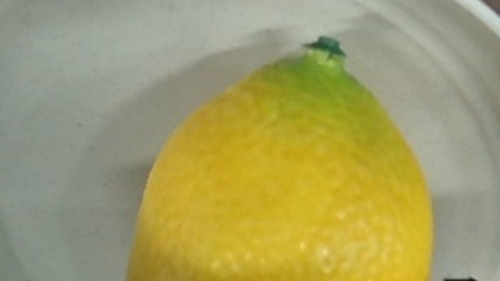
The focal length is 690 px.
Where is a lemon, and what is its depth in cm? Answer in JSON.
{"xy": [284, 246], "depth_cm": 12.7}
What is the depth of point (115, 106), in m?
0.17
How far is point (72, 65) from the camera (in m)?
0.16
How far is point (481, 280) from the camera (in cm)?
17.4
